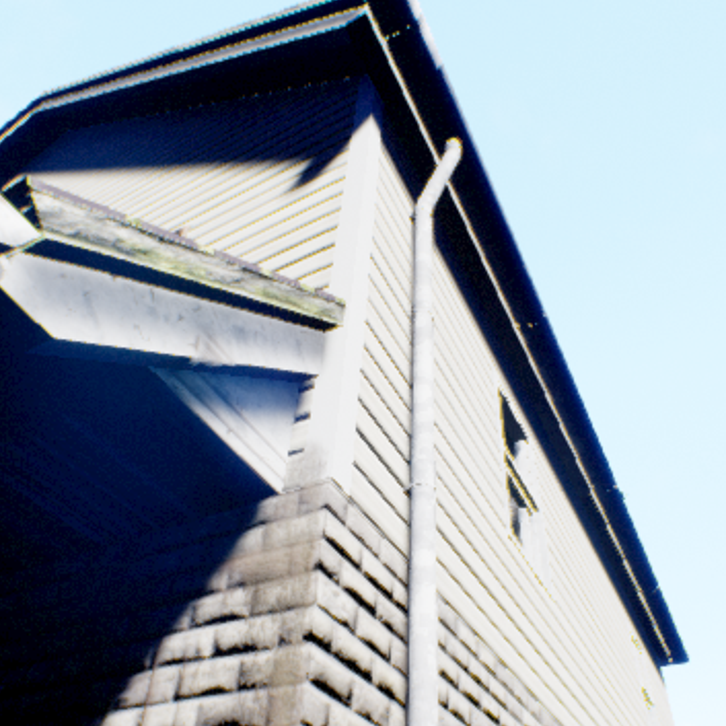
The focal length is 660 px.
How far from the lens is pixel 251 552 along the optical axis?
7.23 ft

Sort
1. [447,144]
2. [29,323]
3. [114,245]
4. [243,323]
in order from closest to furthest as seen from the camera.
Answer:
[29,323] < [114,245] < [243,323] < [447,144]

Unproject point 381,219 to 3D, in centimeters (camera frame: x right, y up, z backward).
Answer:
(11, 79, -384)

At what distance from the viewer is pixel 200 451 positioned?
86.3 inches

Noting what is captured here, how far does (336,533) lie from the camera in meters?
2.17

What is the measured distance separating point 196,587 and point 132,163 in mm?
5390

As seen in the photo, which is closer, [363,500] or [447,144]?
[363,500]

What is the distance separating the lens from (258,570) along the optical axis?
213 cm

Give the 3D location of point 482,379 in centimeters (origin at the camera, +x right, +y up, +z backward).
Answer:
(89, -14, -491)

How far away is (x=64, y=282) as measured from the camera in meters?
1.62

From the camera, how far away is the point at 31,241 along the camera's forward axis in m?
1.50

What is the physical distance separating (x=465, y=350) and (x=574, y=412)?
7.93 feet

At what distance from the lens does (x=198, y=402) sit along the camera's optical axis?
209cm

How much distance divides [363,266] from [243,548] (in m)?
1.55

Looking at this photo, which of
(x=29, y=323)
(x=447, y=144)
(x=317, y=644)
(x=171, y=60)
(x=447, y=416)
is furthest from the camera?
(x=171, y=60)

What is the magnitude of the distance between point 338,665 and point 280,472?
732 mm

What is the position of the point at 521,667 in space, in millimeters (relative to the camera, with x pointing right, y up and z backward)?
(905, -1736, -3553)

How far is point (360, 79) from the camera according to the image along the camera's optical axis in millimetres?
4846

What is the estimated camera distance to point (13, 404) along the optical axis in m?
2.08

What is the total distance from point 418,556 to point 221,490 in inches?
31.9

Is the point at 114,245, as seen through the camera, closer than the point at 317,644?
Yes

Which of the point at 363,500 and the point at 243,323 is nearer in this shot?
the point at 243,323

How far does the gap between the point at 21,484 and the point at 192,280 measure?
1.10 m
